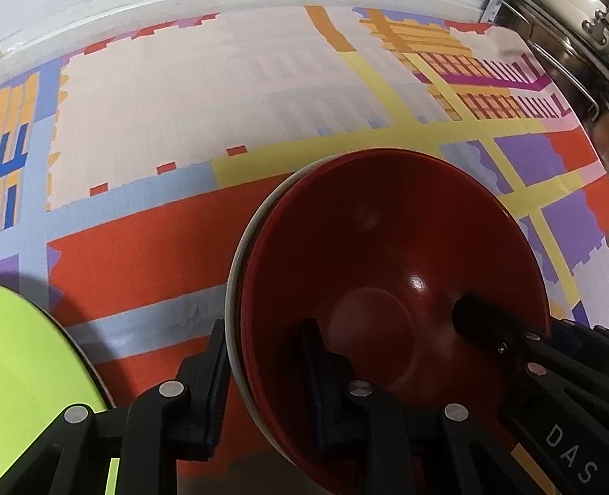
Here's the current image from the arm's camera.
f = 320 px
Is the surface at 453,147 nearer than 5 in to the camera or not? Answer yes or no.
no
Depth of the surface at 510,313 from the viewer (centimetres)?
Depth: 11.5 cm.
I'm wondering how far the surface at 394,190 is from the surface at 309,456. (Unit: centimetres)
My estimate is 10.1 cm.
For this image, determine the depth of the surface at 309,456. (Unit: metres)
The surface at 309,456 sits about 0.072 m away.
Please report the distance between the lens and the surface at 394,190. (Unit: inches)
Approximately 5.0 in.
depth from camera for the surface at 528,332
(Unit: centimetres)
Roughly 9.5 cm from the viewpoint.
